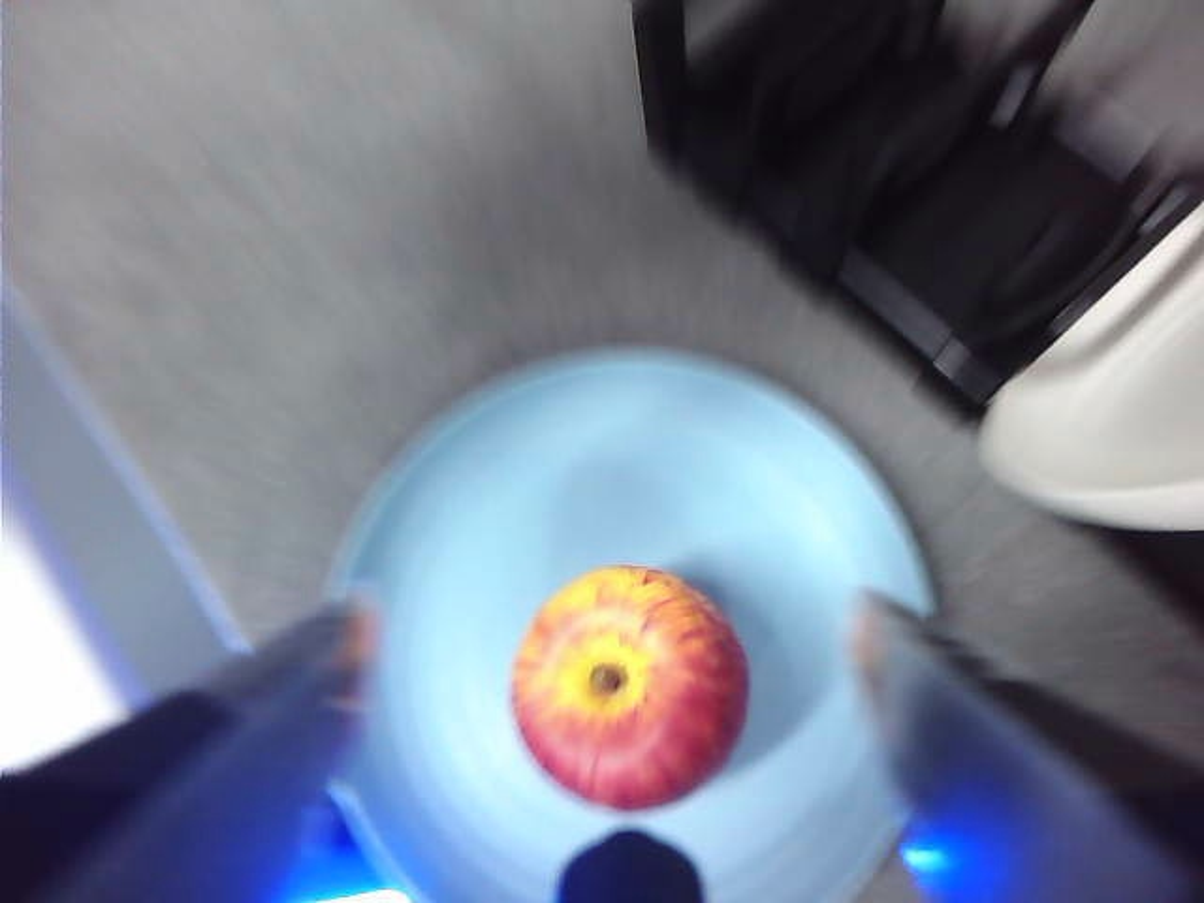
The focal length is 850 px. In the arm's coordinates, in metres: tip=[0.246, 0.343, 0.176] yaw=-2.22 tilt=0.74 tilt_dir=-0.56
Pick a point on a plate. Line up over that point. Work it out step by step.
Plate: pixel (674, 461)
Spot straight below the gripper: (643, 680)
Offset right in the picture: about 0.009 m
Offset up in the picture: about 0.086 m
Picture right, in the arm's axes = (cos(yaw), sin(yaw)) = (cos(-2.22), sin(-2.22)) = (-0.605, -0.797)
Picture up, in the arm's axes = (-sin(yaw), cos(yaw)) = (0.797, -0.605)
Move = offset right * picture right + offset up * picture up = 0.009 * (-0.605, -0.797) + 0.086 * (0.797, -0.605) = (0.063, -0.059) m
Target = tip + move = (0.246, 0.343) + (0.063, -0.059) = (0.309, 0.284) m
Distance to move = sqrt(0.063^2 + (-0.059)^2) = 0.086 m
Lined up to begin with (within 0.02 m)? 0.086 >= 0.02, so no
